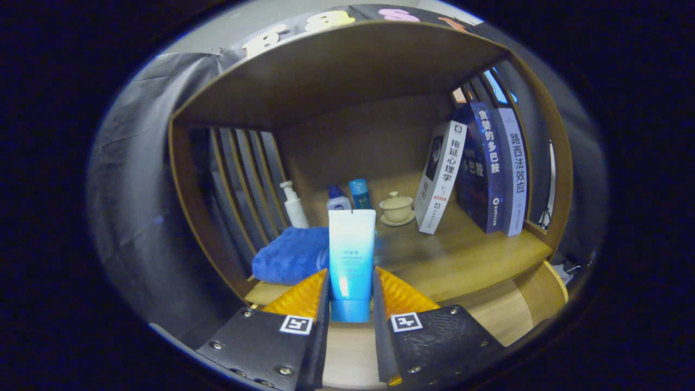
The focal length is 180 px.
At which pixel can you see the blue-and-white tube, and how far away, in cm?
[352, 239], 12.5 cm

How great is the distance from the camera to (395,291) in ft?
0.316

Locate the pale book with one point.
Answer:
(516,168)

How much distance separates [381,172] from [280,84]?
0.350m

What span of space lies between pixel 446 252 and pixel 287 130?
20.60 inches

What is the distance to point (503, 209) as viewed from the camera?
0.752 feet

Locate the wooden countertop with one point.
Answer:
(467,255)

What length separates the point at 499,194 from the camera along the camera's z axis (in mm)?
226

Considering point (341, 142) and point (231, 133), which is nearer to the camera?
point (231, 133)

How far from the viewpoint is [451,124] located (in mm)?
251

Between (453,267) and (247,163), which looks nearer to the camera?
(453,267)

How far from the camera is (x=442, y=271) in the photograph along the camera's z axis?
218 millimetres

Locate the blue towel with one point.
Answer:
(291, 255)

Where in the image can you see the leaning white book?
[441, 173]

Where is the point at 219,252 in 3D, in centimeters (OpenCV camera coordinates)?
(-21.1, 9.1, 21.6)

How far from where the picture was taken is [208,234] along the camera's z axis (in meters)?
0.205

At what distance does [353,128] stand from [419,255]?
0.385 m

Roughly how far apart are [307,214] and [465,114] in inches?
19.94

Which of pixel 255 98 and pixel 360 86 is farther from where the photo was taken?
pixel 360 86

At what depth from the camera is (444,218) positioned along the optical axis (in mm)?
373

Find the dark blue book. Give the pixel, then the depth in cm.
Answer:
[489,163], 21.9 cm

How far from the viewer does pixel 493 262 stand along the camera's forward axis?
18.8cm

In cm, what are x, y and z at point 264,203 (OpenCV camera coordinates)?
(-19.6, 0.2, 37.2)
